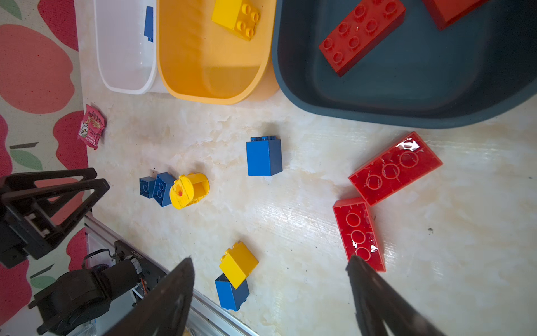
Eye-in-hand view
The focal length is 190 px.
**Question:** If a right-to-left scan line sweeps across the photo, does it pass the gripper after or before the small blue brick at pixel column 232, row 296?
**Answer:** before

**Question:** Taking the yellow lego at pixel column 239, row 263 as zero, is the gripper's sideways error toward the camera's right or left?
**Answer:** right

